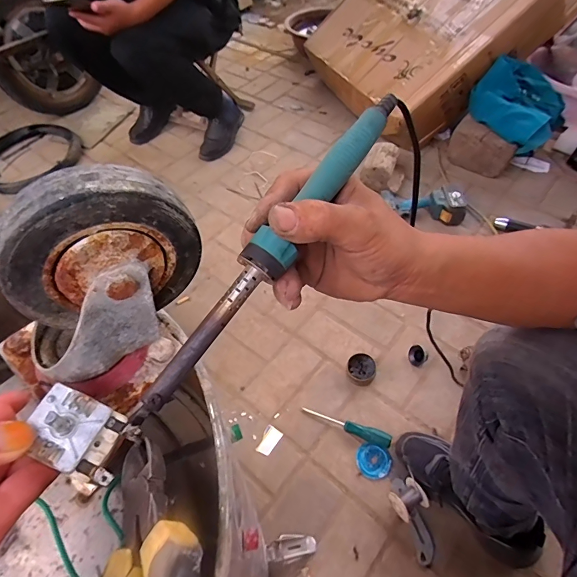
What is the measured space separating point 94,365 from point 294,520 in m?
0.63

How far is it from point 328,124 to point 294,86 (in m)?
0.29

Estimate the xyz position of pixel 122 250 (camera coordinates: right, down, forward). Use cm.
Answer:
(-8.2, -1.9, 19.0)

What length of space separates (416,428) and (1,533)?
0.76 m

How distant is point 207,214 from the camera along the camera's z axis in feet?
4.02

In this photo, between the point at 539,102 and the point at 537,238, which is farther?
the point at 539,102

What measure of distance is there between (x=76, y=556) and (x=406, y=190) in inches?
47.41

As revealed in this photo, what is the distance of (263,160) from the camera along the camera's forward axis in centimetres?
134.5

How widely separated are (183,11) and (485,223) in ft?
3.44

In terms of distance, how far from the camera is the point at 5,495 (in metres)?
0.18

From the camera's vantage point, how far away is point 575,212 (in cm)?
113.2

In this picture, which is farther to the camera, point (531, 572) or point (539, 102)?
point (539, 102)

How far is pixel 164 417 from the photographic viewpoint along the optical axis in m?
0.39

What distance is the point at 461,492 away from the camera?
0.59 meters

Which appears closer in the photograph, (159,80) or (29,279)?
(29,279)

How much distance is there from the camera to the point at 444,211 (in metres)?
1.08

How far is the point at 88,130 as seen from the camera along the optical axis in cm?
149.8

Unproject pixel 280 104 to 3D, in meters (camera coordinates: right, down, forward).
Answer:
(-0.031, -0.748, 1.566)

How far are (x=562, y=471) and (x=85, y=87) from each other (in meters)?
1.98

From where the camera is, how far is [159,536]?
0.518 feet

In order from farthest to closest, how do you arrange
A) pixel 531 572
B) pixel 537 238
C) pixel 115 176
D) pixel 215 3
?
pixel 215 3, pixel 531 572, pixel 537 238, pixel 115 176

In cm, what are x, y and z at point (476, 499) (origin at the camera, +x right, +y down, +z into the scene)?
(27.8, 31.3, 56.9)

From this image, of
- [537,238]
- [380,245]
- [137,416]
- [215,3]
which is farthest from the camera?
[215,3]
